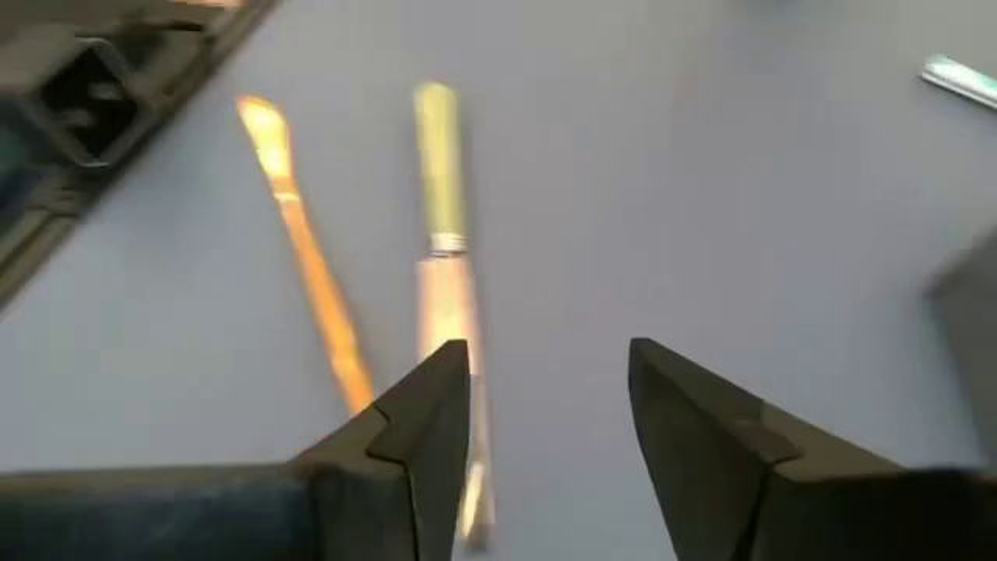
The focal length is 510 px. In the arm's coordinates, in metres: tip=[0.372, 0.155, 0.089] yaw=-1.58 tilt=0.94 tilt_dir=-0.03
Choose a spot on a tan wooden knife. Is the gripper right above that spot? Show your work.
Tan wooden knife: at (307, 253)
Going straight down, the gripper lands at: (516, 465)
Error right in the image: about -0.094 m
Error up in the image: about 0.088 m
Image right, in the arm's axes = (cos(yaw), sin(yaw)) = (cos(-1.58), sin(-1.58)) = (-0.009, -1.000)
Image up, in the arm's axes = (-sin(yaw), cos(yaw)) = (1.000, -0.009)
Move = error right * image right + error up * image up = -0.094 * (-0.009, -1.000) + 0.088 * (1.000, -0.009) = (0.089, 0.093) m
New position = tip + move = (0.372, 0.155) + (0.089, 0.093) = (0.461, 0.248) m
Distance to move = sqrt(0.089^2 + 0.093^2) = 0.129 m
Lined up (within 0.02 m)? 0.129 >= 0.02, so no
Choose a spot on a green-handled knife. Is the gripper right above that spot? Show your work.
Green-handled knife: at (438, 175)
Going straight down, the gripper lands at: (516, 465)
Error right in the image: about -0.037 m
Error up in the image: about 0.131 m
Image right, in the arm's axes = (cos(yaw), sin(yaw)) = (cos(-1.58), sin(-1.58)) = (-0.009, -1.000)
Image up, in the arm's axes = (-sin(yaw), cos(yaw)) = (1.000, -0.009)
Move = error right * image right + error up * image up = -0.037 * (-0.009, -1.000) + 0.131 * (1.000, -0.009) = (0.131, 0.036) m
New position = tip + move = (0.372, 0.155) + (0.131, 0.036) = (0.503, 0.191) m
Distance to move = sqrt(0.131^2 + 0.036^2) = 0.136 m
Lined up (within 0.02 m)? 0.136 >= 0.02, so no
